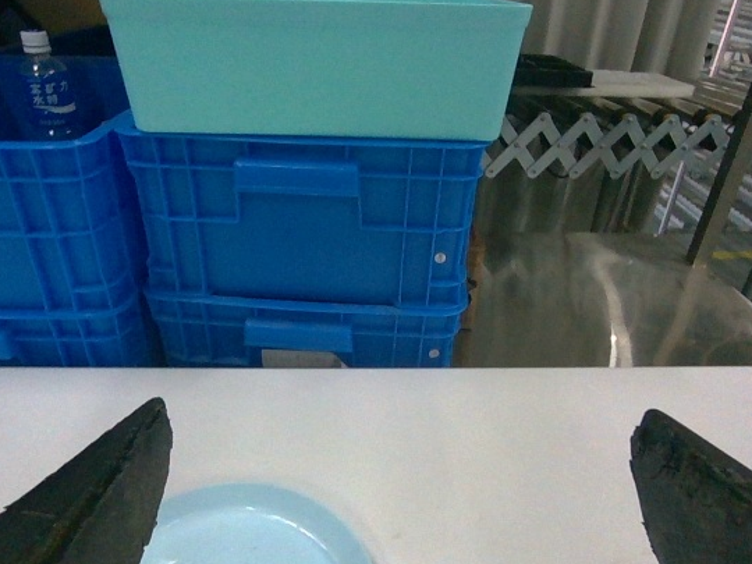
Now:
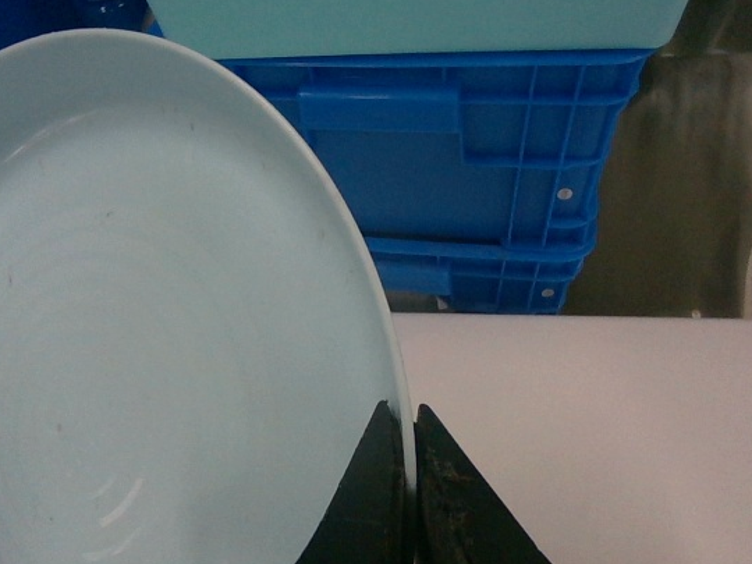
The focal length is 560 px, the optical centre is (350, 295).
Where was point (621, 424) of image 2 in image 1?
[501, 441]
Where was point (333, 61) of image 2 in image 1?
[264, 138]
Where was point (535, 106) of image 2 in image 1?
[413, 181]
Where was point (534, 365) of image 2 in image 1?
[425, 401]
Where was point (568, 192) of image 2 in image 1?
[443, 256]
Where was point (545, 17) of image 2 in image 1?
[415, 114]
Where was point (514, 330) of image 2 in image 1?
[408, 378]
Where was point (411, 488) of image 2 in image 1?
on the gripper
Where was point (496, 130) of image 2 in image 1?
[385, 200]
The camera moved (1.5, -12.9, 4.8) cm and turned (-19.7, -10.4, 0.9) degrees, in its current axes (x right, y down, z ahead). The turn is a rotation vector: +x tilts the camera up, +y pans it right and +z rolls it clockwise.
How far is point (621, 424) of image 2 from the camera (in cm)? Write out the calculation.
Same point in image 1: (501, 441)
Lens distortion: small
Corrected for the turn = (501, 441) rotated by (19.7, 10.4, -0.9) degrees = (612, 244)
Shift in y = 244 - 424 = -180 px
Pixels from centre = 244 - 295 = -51 px
Depth = (focal length · move down - pixels from centre · move ahead) / shift = (560 · (-12.9) - (-51) · 4.8) / (-180) = (-7224 - (-244.8)) / (-180) = -6979.2 / (-180) = 38.8 cm
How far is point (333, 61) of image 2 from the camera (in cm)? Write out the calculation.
Same point in image 1: (264, 138)
Lens distortion: small
Corrected for the turn = (264, 138) rotated by (19.7, 10.4, -0.9) degrees = (357, -98)
Shift in y = -98 - 61 = -159 px
Pixels from centre = -98 - 295 = -393 px
Depth = (focal length · move down - pixels from centre · move ahead) / shift = (560 · (-12.9) - (-393) · 4.8) / (-159) = (-7224 - (-1886.4)) / (-159) = -5337.6 / (-159) = 33.6 cm
